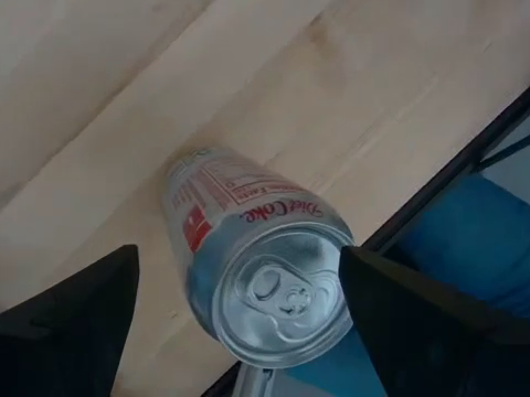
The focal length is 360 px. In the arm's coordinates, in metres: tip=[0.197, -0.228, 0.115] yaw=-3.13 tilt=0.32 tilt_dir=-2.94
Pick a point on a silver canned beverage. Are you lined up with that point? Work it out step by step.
Silver canned beverage: at (260, 236)
Where the gripper would land: (245, 262)
Offset right in the image ≈ 0.004 m
Offset up in the image ≈ 0.009 m
Image right, in the arm's axes = (cos(yaw), sin(yaw)) = (cos(-3.13), sin(-3.13)) = (-1.000, -0.012)
Image up, in the arm's axes = (-sin(yaw), cos(yaw)) = (0.012, -1.000)
Move = offset right * image right + offset up * image up = 0.004 * (-1.000, -0.012) + 0.009 * (0.012, -1.000) = (-0.004, -0.009) m
Goal = tip + move = (0.197, -0.228) + (-0.004, -0.009) = (0.193, -0.237) m
Length of the move = sqrt((-0.004)^2 + (-0.009)^2) = 0.010 m
Lined up (within 0.02 m)? 0.010 < 0.02, so yes
